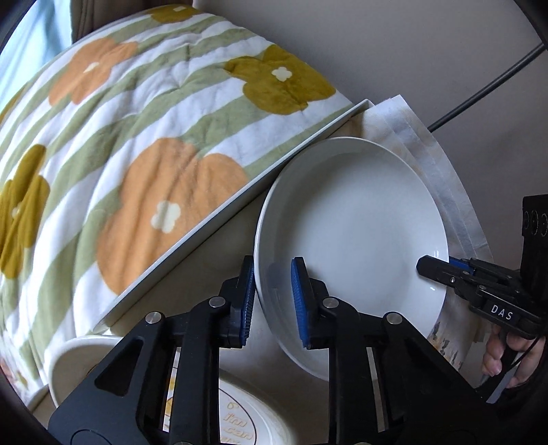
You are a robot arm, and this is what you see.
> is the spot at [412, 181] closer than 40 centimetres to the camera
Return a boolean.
true
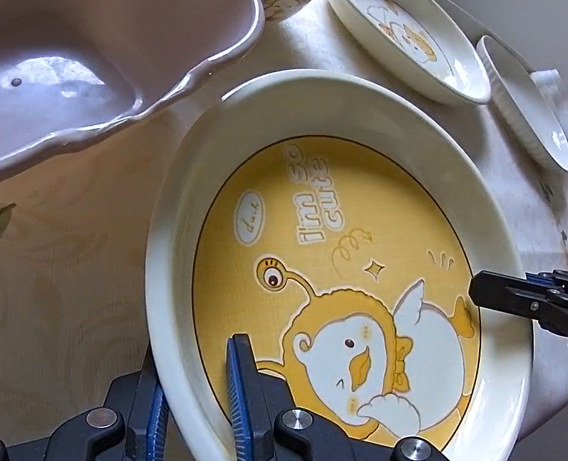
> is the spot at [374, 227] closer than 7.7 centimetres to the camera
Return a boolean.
false
